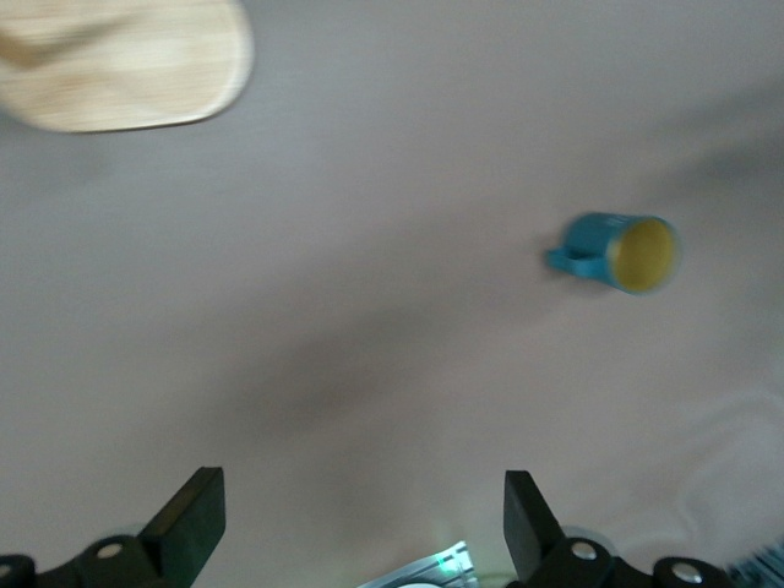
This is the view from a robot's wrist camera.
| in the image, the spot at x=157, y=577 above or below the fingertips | below |
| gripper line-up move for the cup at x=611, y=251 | right by 21.9 centimeters; up by 8.2 centimeters |
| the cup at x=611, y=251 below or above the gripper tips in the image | above |
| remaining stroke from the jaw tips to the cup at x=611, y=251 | 30.3 centimeters |
